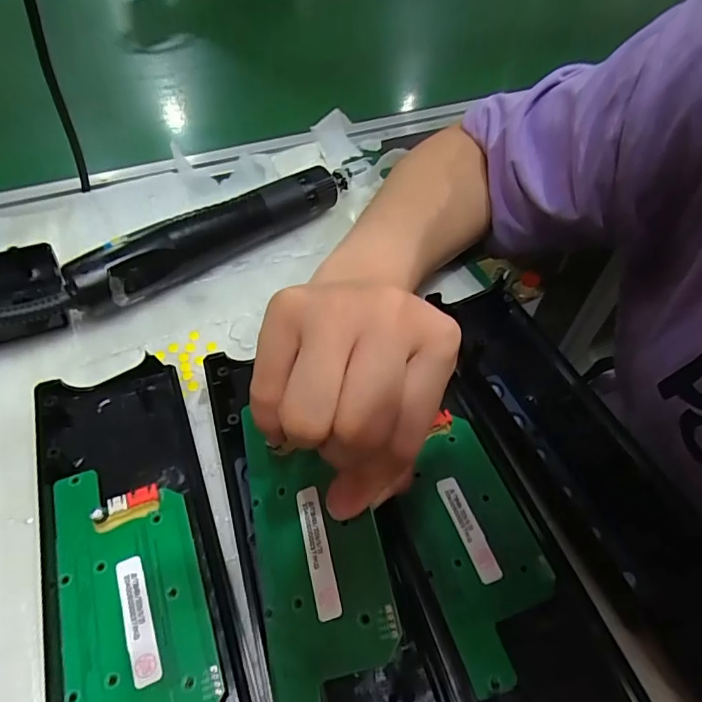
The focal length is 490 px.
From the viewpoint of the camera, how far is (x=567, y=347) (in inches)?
43.47

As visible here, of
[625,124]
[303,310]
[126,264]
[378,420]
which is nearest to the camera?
[378,420]

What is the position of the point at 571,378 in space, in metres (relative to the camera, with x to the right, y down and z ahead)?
(0.130, 0.016, 0.291)

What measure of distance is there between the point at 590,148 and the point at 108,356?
297mm

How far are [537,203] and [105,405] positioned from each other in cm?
28.1

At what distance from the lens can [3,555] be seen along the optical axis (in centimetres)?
22.3

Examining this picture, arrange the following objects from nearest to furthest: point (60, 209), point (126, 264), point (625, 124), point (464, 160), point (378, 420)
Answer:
point (378, 420) → point (625, 124) → point (126, 264) → point (464, 160) → point (60, 209)

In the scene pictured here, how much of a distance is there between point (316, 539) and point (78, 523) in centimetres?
11.3

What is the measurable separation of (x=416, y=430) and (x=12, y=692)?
18.7 centimetres

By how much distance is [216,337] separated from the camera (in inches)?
11.95

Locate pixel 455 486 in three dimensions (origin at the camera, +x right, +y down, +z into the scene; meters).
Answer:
(0.051, 0.065, 0.238)

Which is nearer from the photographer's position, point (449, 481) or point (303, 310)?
point (303, 310)

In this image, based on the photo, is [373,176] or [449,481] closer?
[449,481]

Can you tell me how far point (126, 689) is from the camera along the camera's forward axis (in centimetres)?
18.4

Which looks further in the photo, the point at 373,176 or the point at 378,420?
the point at 373,176

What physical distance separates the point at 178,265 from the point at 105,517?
163mm

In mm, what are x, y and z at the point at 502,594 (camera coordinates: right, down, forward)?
(65, 104, 210)

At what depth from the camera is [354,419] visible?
15.5cm

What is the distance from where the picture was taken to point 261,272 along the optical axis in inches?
13.58

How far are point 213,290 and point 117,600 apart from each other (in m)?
0.19

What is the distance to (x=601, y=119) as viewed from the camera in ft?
0.86

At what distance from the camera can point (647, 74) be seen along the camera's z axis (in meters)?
0.24

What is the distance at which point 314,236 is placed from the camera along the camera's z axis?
36.8cm
